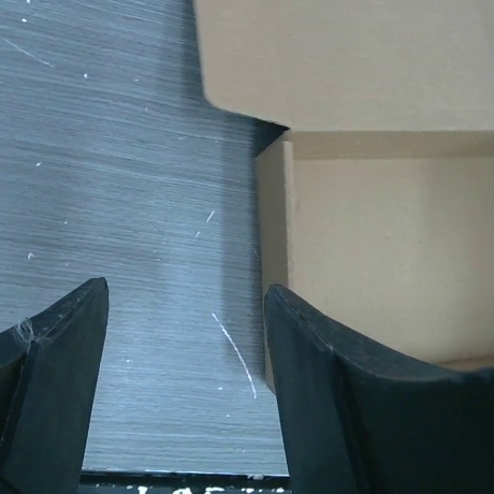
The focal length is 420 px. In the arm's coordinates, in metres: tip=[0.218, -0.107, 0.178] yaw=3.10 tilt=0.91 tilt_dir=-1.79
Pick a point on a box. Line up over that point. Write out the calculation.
Box: at (394, 190)
Where the gripper would land: (134, 262)
Offset right in the image ≈ 0.220 m
Offset up in the image ≈ 0.062 m
Image right, in the arm's axes = (cos(yaw), sin(yaw)) = (cos(3.10), sin(3.10)) = (-0.999, 0.042)
Image up, in the arm's axes = (-sin(yaw), cos(yaw)) = (-0.042, -0.999)
Move = offset right × image right + offset up × image up = 0.220 × (-0.999, 0.042) + 0.062 × (-0.042, -0.999) = (-0.222, -0.053) m
New position = tip + move = (0.218, -0.107) + (-0.222, -0.053) = (-0.004, -0.160) m
Length of the move = √((-0.222)² + (-0.053)²) = 0.228 m
Lined up to begin with (within 0.02 m)? 0.228 ≥ 0.02, so no
